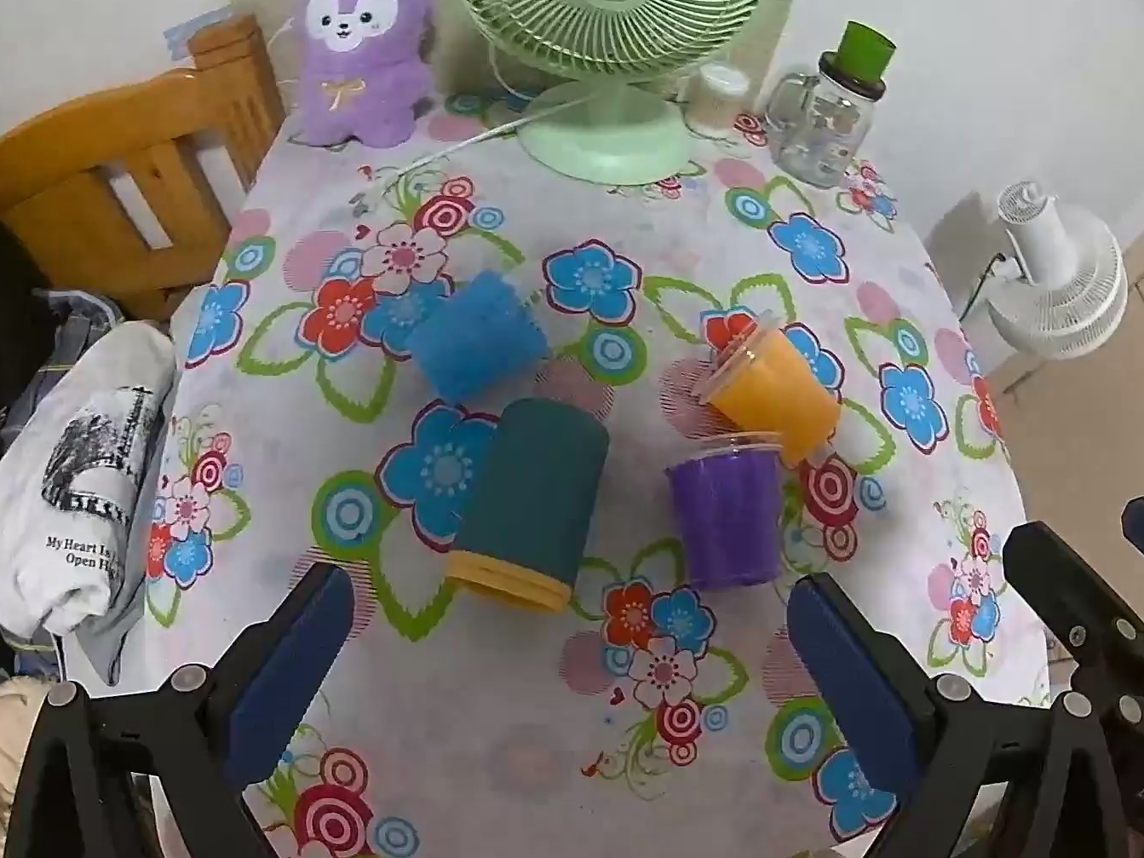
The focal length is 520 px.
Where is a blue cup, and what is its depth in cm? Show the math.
Pixel: (478, 336)
Edge pixels: (418, 366), (528, 309)
Span in the image = sqrt((528 - 418)^2 + (366 - 309)^2) = 124 px
True span ≈ 7.2 cm
Depth = focal length * true span / span in the image = 520 * 7.2 / 124 = 30.2 cm
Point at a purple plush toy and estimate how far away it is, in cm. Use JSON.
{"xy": [363, 46], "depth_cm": 35.4}
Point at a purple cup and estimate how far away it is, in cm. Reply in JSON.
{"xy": [725, 510], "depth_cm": 26.4}
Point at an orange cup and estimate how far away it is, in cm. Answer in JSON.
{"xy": [776, 391], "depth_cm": 29.9}
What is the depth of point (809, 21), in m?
0.421
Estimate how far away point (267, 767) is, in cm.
6.3
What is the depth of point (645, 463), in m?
0.334
